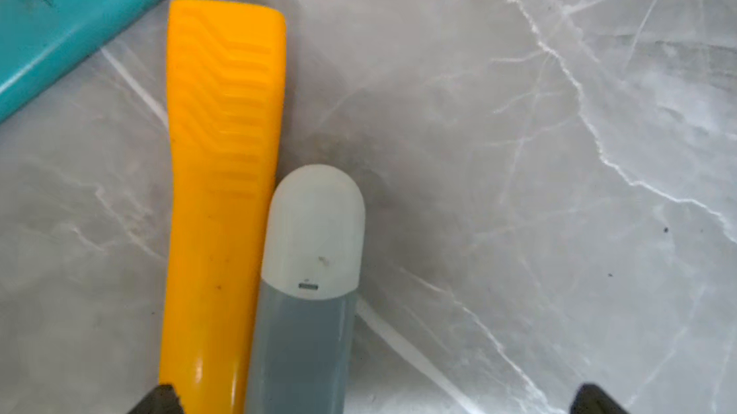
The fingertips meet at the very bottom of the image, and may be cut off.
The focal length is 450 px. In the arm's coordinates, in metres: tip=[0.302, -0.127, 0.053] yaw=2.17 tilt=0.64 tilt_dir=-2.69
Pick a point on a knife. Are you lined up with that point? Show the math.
Knife: pixel (293, 389)
Where the gripper would land, going straight down: (359, 360)
Error right in the image ≈ -0.019 m
Error up in the image ≈ -0.003 m
Image right, in the arm's axes = (cos(yaw), sin(yaw)) = (cos(2.17), sin(2.17)) = (-0.564, 0.826)
Image up, in the arm's axes = (-sin(yaw), cos(yaw)) = (-0.826, -0.564)
Move = error right × image right + error up × image up = -0.019 × (-0.564, 0.826) + (-0.003) × (-0.826, -0.564) = (0.013, -0.014) m
Target = tip + move = (0.302, -0.127) + (0.013, -0.014) = (0.315, -0.141) m
Distance to move = √(0.013² + (-0.014)²) = 0.019 m
Lined up (within 0.02 m)? 0.019 < 0.02, so yes
